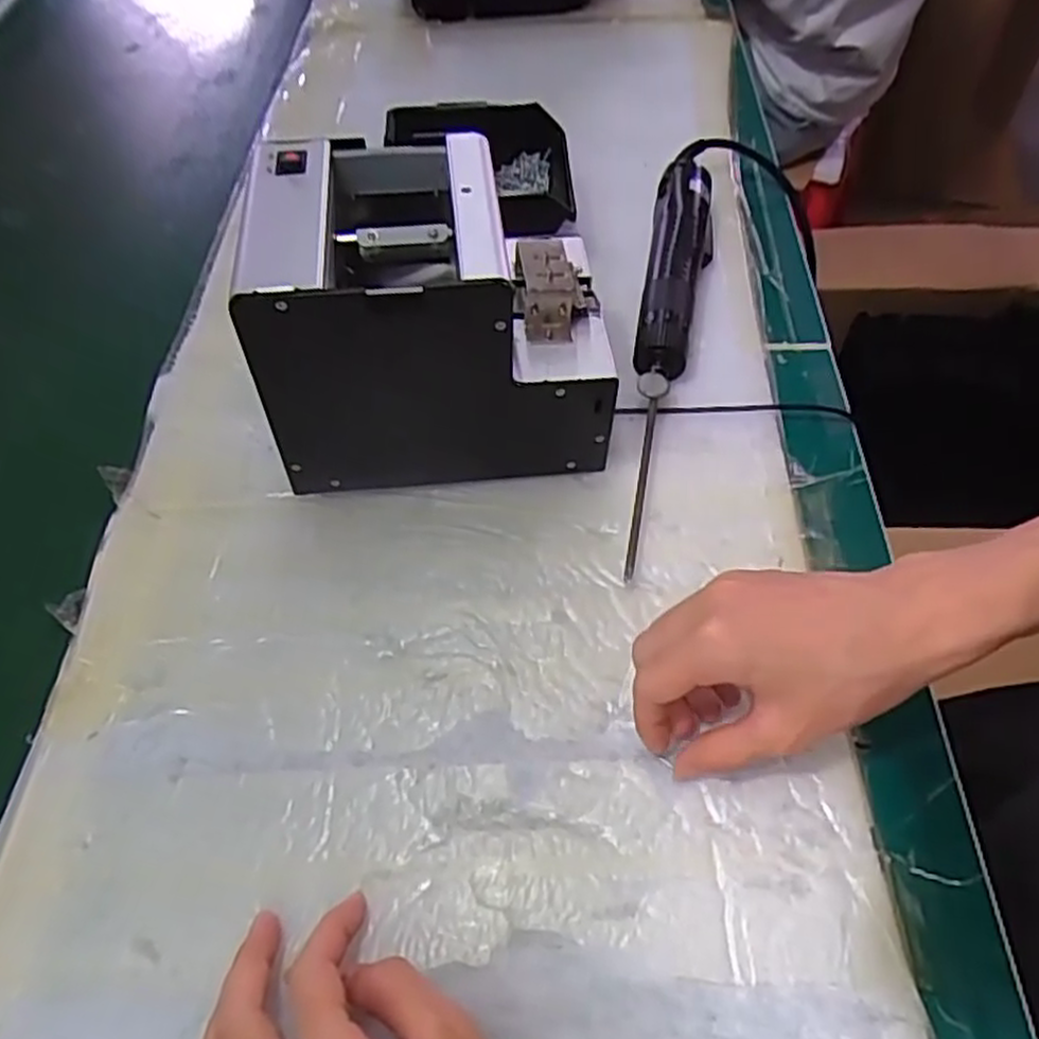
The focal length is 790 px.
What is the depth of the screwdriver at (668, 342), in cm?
50.6
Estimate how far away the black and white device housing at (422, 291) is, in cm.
43.5
